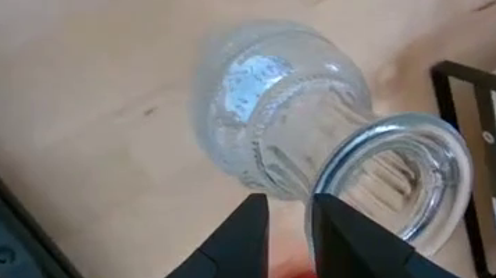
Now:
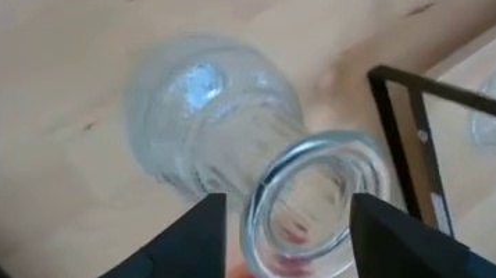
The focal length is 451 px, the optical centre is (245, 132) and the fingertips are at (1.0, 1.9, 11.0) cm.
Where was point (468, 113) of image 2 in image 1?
out of view
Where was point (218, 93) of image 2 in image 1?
[283, 77]
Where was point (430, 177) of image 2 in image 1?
[493, 181]
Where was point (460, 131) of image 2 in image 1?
out of view
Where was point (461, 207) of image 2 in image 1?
out of view
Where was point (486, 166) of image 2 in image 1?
out of view
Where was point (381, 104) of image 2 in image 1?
[442, 103]
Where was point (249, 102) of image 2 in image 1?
[315, 86]
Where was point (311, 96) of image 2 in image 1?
[373, 88]
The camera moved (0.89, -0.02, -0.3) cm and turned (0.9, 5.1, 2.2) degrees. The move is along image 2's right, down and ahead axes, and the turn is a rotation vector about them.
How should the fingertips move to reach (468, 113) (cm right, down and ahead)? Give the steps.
In image 1: out of view, so can't triangulate
Depth ≈ 27.9 cm
Right of the camera = (x - centre x) * depth / focal length = (468 - 245) * 27.9 / 451 = 13.8 cm
Down from the camera = (y - centre y) * depth / focal length = (113 - 132) * 27.9 / 451 = -1.2 cm
From the fingertips = (right, down, depth) - fingertips = (13.8, -1.2, 27.9) - (1.0, 1.9, 11.0) = (12.8, -3.1, 16.9) cm
Is that point where the fingertips would close? no
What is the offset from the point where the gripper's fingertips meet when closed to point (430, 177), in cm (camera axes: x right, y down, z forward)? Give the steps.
In image 1: (493, 181)
Lens distortion: small, but the shift is too small to rely on once the turn is undone
Depth ≈ 29.4 cm
Right of the camera = (x - centre x) * depth / focal length = (430 - 245) * 29.4 / 451 = 12.1 cm
Down from the camera = (y - centre y) * depth / focal length = (177 - 132) * 29.4 / 451 = 2.9 cm
From the fingertips = (right, down, depth) - fingertips = (12.1, 2.9, 29.4) - (1.0, 1.9, 11.0) = (11.1, 1.0, 18.4) cm
Is that point where the fingertips would close? no
